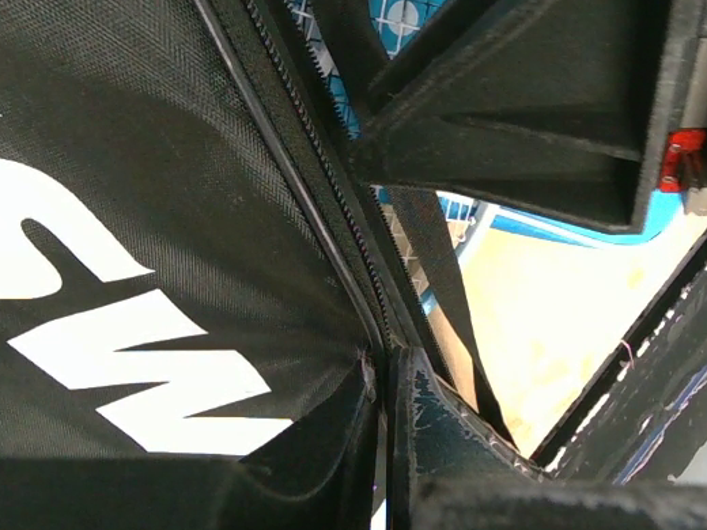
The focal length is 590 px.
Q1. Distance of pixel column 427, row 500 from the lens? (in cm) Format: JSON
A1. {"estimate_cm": 3.3}

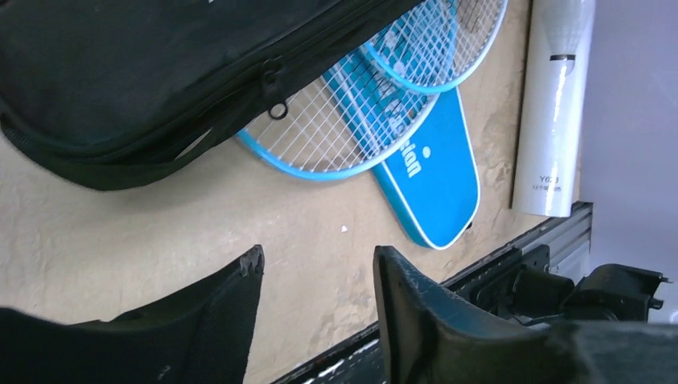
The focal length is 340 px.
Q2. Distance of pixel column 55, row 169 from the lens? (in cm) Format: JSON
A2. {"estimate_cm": 15.1}

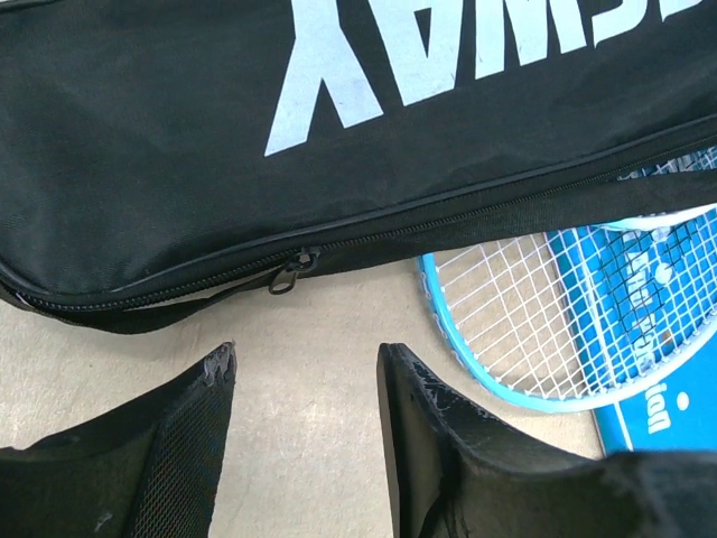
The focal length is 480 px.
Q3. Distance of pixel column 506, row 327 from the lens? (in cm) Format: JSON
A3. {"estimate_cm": 24.6}

